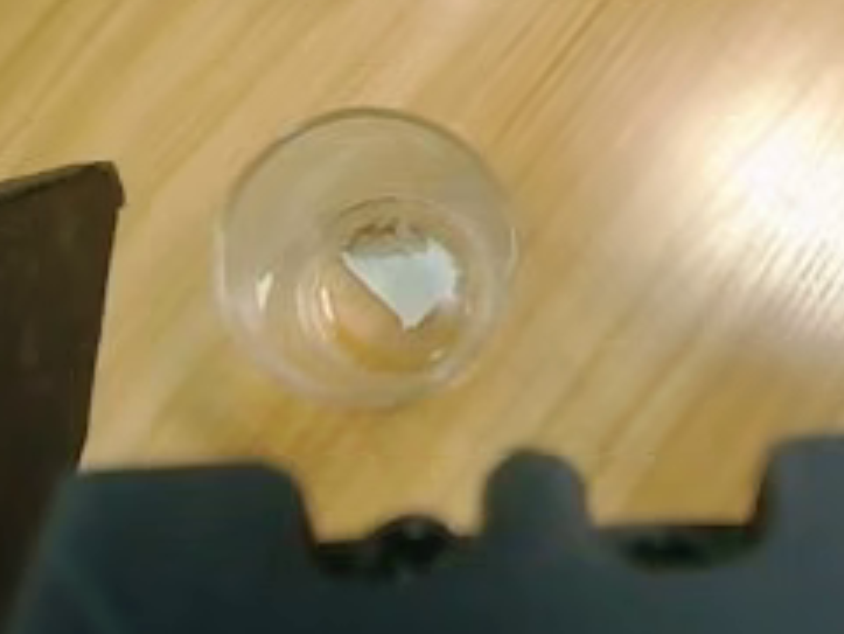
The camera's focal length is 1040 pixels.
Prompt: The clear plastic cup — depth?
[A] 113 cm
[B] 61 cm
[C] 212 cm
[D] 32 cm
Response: D

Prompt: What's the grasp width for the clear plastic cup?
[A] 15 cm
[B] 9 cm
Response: B

